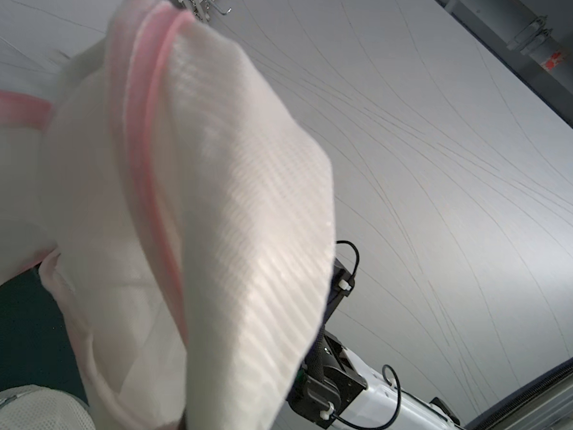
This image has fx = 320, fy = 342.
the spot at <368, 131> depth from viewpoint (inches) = 28.6
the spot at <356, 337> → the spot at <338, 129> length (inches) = 16.2
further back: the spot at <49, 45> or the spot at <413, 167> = spot at <413, 167>
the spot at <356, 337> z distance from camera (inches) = 28.3
